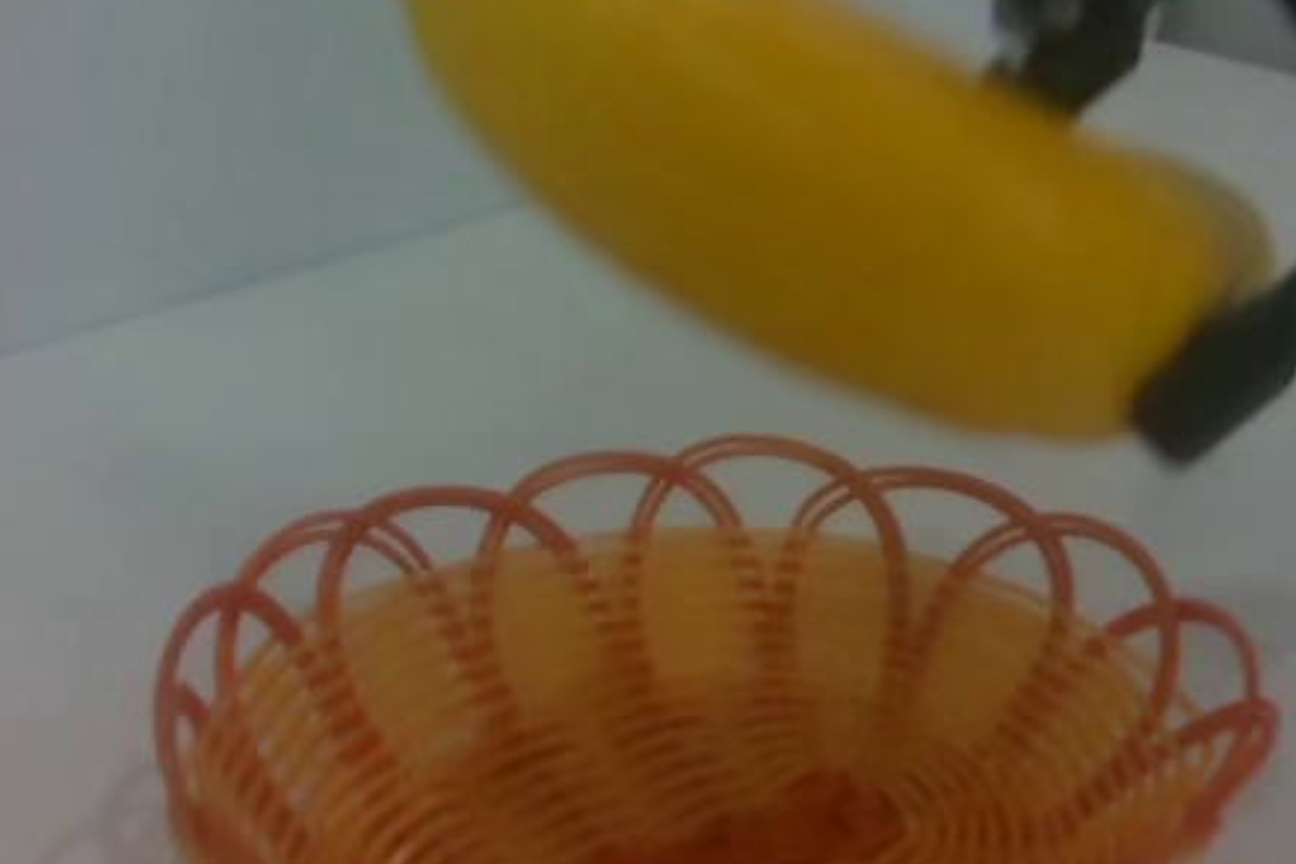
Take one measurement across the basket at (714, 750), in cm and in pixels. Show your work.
Physical size ≈ 16.3 cm
Edge pixels: (155, 717), (1273, 717)
Size in the image = 1273 - 155 = 1118 px
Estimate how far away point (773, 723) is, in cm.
31.8
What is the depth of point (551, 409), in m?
0.458
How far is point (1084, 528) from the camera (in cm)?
33.0
